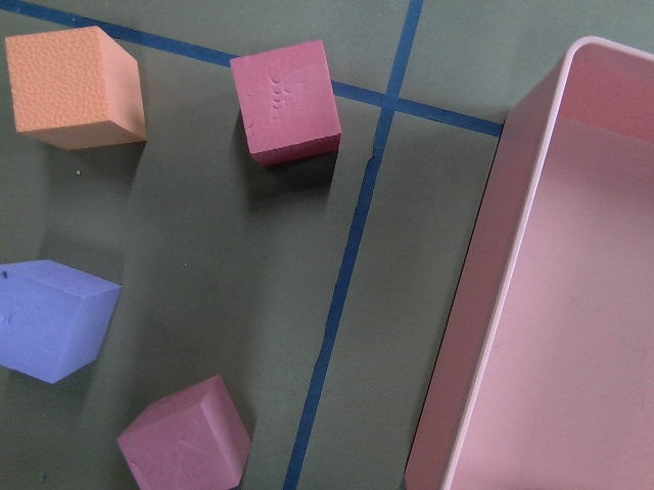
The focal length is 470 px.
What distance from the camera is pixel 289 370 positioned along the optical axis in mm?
361

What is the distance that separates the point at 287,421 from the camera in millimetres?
362

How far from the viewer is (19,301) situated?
29.8cm

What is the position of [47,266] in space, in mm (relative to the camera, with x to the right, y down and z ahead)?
(-199, 17, 335)

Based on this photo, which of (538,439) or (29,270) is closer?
(29,270)

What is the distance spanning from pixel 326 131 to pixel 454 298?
0.160 meters

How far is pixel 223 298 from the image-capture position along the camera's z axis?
359mm

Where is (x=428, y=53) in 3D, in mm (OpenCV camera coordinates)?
(75, -143, 355)

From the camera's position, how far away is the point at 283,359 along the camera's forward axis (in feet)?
1.182

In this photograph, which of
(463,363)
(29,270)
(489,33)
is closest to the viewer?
(463,363)

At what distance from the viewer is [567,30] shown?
1.166 feet

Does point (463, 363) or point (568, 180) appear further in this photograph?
point (568, 180)

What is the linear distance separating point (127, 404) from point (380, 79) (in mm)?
313

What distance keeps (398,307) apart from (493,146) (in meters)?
0.142

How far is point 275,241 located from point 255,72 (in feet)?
0.400

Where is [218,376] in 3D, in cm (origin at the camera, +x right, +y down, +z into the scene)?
(-8.3, 10.0, 35.7)

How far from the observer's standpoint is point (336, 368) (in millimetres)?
361

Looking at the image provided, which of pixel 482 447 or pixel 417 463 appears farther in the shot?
pixel 482 447

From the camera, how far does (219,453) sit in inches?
11.93

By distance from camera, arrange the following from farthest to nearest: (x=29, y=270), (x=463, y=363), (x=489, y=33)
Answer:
(x=489, y=33), (x=29, y=270), (x=463, y=363)

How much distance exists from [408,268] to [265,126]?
0.150 metres

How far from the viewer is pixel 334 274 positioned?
1.177 feet

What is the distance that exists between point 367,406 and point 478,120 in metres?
0.233
